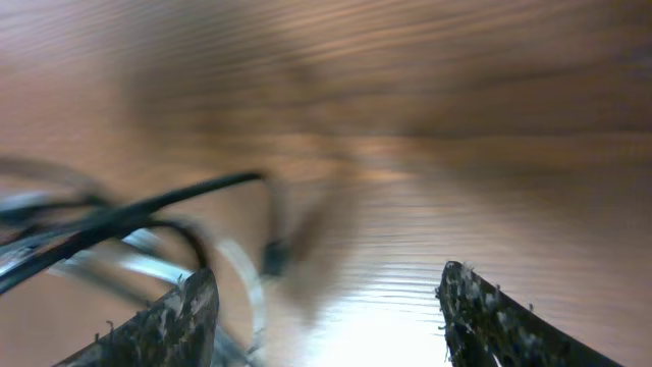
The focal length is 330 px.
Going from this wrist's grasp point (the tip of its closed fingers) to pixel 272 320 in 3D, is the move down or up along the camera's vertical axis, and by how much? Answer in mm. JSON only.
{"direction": "down", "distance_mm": 54}

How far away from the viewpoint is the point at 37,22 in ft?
1.176

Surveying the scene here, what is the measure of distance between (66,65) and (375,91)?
0.325m

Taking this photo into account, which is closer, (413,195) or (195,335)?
(195,335)

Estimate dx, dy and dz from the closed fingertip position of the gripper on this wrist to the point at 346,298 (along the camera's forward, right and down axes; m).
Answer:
(0.098, 0.014, 0.033)

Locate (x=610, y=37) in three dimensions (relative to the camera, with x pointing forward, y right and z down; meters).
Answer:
(0.149, 0.131, -0.066)

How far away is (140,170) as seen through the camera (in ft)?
0.899

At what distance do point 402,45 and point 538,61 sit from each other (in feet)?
0.226

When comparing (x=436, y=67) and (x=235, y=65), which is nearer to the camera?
(x=436, y=67)

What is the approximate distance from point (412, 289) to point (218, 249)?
13.5 cm

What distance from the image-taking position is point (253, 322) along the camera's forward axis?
219 millimetres

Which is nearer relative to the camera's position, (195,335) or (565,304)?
(195,335)

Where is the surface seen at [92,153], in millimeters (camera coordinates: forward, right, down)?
(303, -213, -26)

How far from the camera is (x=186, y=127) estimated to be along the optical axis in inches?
10.03

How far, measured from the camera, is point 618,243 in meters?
0.143

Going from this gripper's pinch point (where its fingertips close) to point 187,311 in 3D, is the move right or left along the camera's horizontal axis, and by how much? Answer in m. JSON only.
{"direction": "left", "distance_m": 0.031}

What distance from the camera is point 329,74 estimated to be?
0.678ft

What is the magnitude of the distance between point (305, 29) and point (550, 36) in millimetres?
138

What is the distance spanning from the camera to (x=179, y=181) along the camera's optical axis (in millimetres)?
254

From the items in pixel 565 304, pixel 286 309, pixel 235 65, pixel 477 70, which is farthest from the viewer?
pixel 235 65

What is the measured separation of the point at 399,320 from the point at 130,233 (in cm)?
22.4

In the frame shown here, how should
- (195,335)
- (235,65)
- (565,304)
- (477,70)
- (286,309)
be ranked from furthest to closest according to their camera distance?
(235,65)
(286,309)
(477,70)
(565,304)
(195,335)

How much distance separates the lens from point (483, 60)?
17.0 centimetres

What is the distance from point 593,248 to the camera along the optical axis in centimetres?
14.6

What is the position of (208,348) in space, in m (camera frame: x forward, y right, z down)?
(0.087, -0.030, 0.044)

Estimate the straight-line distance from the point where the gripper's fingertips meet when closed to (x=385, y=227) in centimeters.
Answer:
9.8

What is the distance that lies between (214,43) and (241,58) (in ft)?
0.103
